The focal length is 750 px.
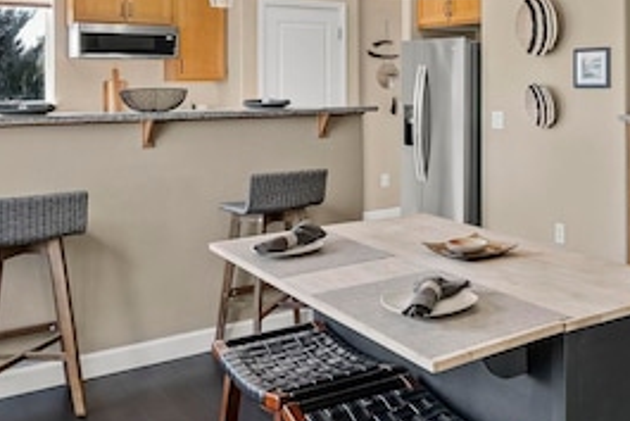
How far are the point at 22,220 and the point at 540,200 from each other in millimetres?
2933

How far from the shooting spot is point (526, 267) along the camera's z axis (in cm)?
197

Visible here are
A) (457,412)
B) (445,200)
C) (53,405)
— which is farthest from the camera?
(445,200)

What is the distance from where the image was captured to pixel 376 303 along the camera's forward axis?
1746 millimetres

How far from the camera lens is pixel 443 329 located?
1.53m

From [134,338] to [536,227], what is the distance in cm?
244

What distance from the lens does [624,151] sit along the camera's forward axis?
13.2ft

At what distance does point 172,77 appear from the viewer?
6.58 meters

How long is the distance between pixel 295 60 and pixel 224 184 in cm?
292

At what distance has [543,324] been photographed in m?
1.50

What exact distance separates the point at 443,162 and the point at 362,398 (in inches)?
144

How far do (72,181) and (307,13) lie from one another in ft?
11.7

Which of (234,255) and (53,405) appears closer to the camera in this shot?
(234,255)

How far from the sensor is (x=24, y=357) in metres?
3.33

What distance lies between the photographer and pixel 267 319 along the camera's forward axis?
425 cm

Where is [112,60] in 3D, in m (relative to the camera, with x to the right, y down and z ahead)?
(-1.61, -1.25, 6.44)

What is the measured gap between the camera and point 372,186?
23.6ft

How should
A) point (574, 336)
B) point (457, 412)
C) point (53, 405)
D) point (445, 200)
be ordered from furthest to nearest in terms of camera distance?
point (445, 200), point (53, 405), point (457, 412), point (574, 336)

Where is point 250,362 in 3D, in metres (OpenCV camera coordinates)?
(-0.16, 0.40, 2.13)

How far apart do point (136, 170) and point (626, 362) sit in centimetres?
272

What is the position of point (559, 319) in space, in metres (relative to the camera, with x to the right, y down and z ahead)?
(0.51, 0.23, 1.52)

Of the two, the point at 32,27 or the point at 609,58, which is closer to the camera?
the point at 609,58

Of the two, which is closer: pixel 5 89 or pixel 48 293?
pixel 48 293
